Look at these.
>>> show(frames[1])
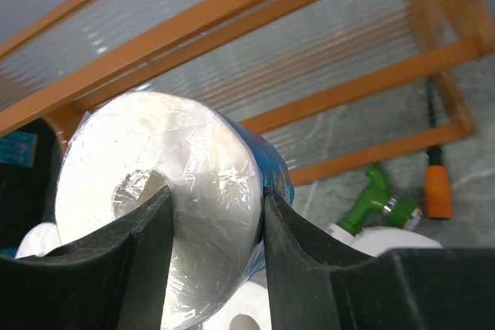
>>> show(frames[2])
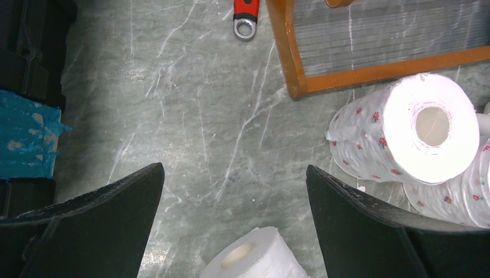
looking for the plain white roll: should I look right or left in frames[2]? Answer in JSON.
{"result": "right"}
